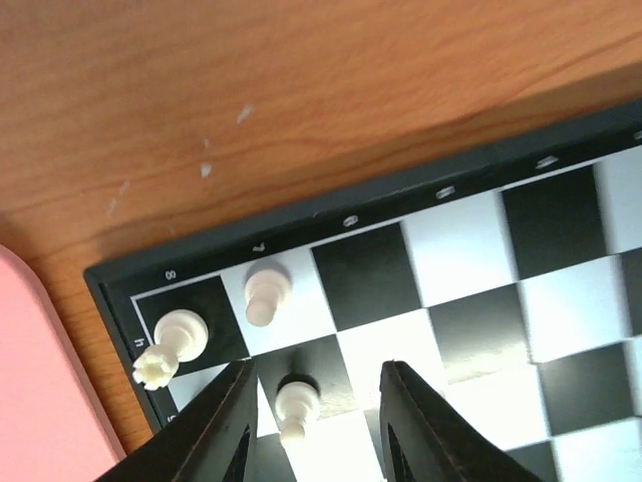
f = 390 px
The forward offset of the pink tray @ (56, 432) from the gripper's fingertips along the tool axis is 1.6 inches.
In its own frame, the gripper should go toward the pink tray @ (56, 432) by 4.3 inches left and 2.7 inches down.
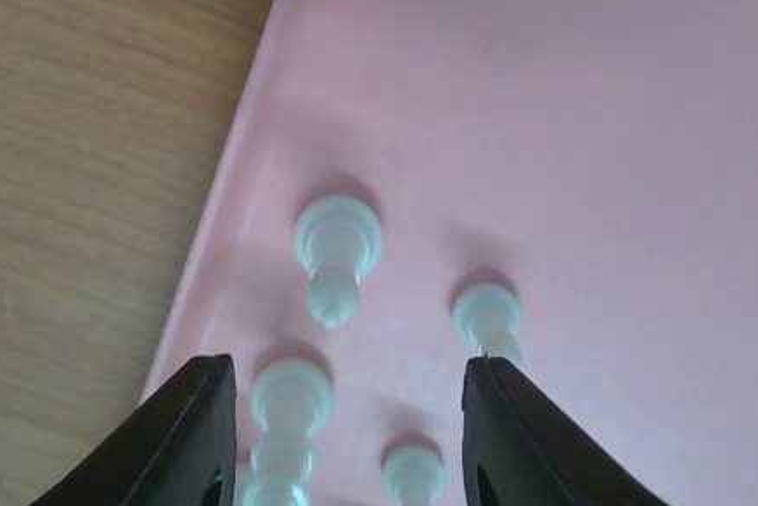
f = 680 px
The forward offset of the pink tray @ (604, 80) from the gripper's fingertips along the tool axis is 2.5 inches.
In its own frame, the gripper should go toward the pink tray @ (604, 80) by 2.1 inches right and 1.0 inches up.
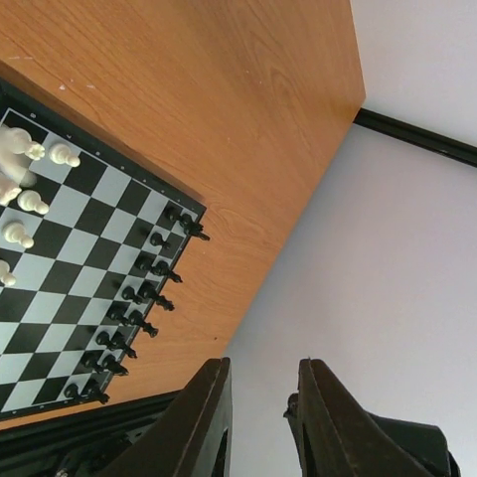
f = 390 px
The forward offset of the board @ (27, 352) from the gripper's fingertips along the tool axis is 8.2 inches.
